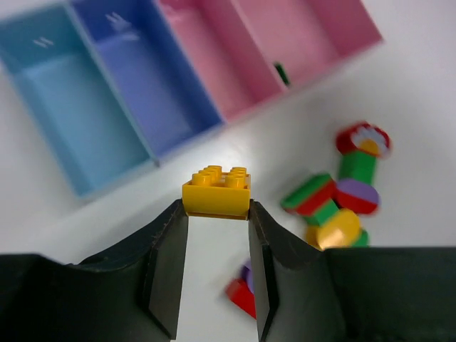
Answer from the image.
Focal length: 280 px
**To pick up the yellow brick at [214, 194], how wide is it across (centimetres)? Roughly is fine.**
roughly 3 centimetres

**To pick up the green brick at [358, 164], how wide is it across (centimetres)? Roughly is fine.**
roughly 4 centimetres

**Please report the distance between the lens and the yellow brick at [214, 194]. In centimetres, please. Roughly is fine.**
roughly 13 centimetres

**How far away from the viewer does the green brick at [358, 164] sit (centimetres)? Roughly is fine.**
roughly 35 centimetres

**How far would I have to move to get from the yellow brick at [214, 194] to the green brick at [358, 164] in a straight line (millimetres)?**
roughly 274 millimetres

